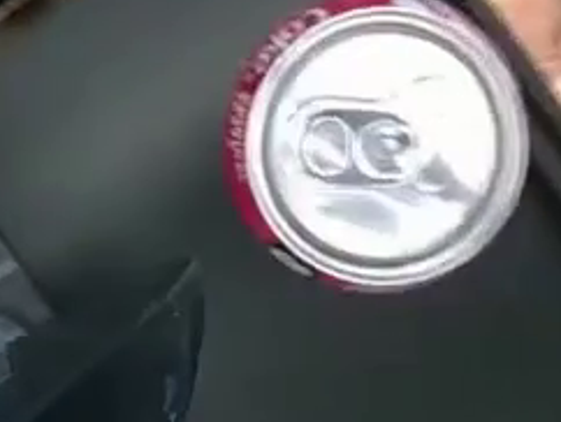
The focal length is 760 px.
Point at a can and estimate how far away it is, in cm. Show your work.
Pixel: (376, 128)
Edges: (271, 247), (483, 36)
Apparent size = sqrt((483 - 271)^2 + (247 - 36)^2) = 299 px
Actual size ≈ 5.7 cm
Depth = focal length * actual size / apparent size = 760 * 5.7 / 299 = 14.5 cm
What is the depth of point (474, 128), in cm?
14.6
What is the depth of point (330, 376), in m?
0.273
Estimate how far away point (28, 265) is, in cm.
26.1
